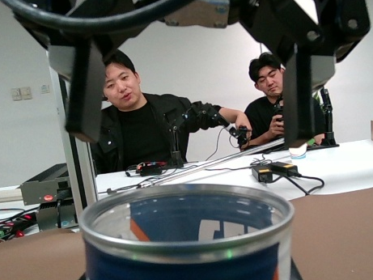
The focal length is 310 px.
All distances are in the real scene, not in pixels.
1. How far are the point at (330,218) and the point at (210,232) from each other?
Around 20.2 in.
2. What's the depth to the point at (130,133)?
Around 58.4 in.
3. How much distance separates the camera from the point at (30,235)?
Around 26.8 in.
4. State how much farther from the camera the point at (330,218) is than the point at (102,29).
Around 17.2 in.
